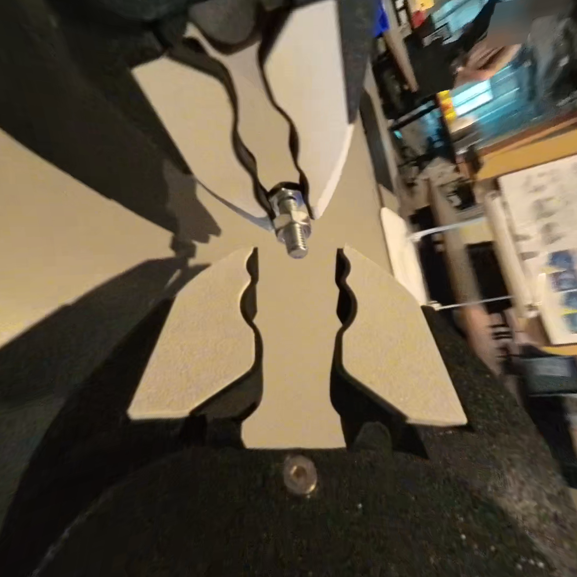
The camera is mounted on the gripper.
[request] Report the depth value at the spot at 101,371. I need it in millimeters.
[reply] The camera is 72 millimeters from the spot at 101,371.
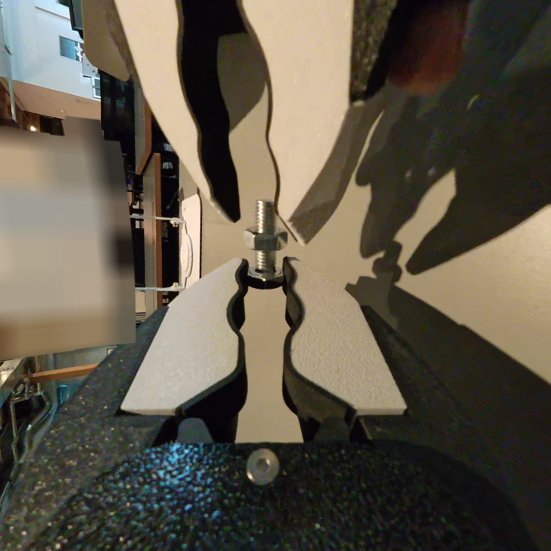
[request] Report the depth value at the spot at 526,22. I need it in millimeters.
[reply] The camera is 103 millimeters from the spot at 526,22.
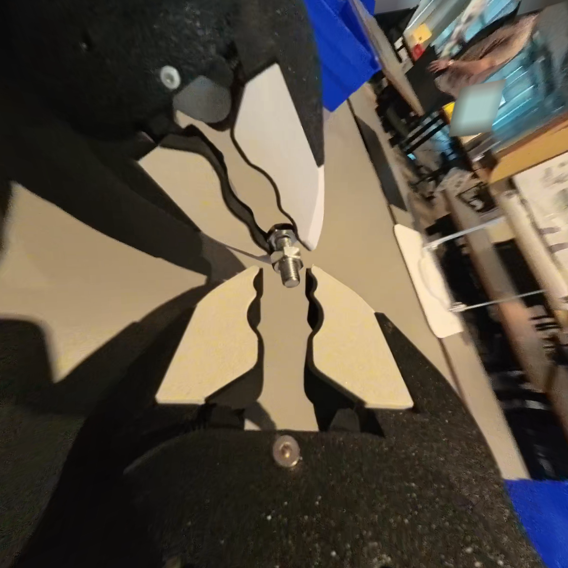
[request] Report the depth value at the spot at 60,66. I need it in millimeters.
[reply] The camera is 75 millimeters from the spot at 60,66.
